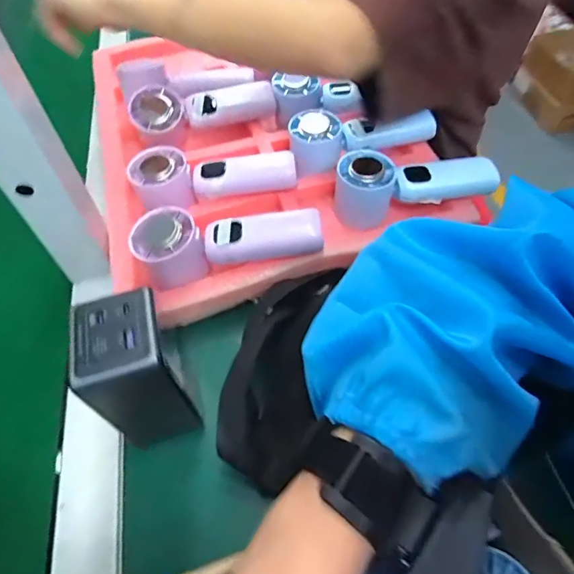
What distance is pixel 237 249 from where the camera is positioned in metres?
0.372

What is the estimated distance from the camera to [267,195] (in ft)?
1.408

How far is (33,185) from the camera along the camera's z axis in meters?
0.326

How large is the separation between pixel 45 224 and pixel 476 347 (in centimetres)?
31.8

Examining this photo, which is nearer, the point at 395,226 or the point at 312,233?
the point at 395,226

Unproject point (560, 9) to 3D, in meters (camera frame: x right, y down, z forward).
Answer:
(1.246, -1.256, 1.806)

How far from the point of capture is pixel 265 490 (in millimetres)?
335

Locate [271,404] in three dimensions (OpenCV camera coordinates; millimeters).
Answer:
(-9, 80, 343)

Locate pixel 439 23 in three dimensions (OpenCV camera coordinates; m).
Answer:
(0.122, -0.210, 0.323)

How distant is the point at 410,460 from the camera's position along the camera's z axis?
9.11 inches

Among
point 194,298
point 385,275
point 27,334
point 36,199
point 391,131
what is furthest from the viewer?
point 27,334

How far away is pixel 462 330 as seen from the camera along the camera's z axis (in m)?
0.238

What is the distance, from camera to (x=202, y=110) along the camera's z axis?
47.1cm

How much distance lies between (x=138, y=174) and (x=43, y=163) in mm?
102

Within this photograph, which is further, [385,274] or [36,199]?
[36,199]

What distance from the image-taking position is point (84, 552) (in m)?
0.329

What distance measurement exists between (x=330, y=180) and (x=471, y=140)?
0.927 feet

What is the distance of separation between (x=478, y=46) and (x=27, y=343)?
1.921 ft

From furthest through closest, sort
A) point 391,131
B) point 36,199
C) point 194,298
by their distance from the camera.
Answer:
1. point 391,131
2. point 194,298
3. point 36,199

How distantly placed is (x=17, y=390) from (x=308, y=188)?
0.396 m

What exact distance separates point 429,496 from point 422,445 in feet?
0.090

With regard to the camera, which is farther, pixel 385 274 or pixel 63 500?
pixel 63 500

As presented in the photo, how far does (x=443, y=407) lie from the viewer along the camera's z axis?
230 millimetres
